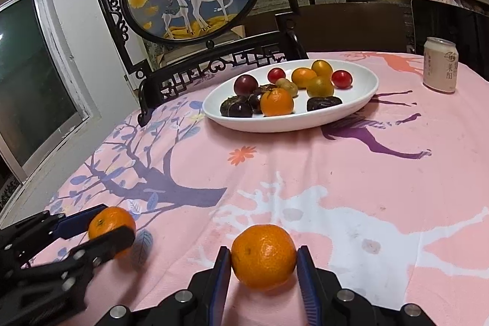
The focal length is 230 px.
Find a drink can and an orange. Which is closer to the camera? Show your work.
Drink can: at (440, 71), depth ≈ 24.4 cm
Orange: at (263, 253), depth ≈ 11.4 cm
Comparison: 11.4 < 24.4
Answer: orange
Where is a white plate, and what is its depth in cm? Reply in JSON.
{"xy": [364, 85], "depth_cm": 27.8}
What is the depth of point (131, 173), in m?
0.291
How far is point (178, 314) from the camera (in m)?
0.068
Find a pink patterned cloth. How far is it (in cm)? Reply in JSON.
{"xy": [430, 199], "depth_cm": 15.0}
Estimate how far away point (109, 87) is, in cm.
102.1
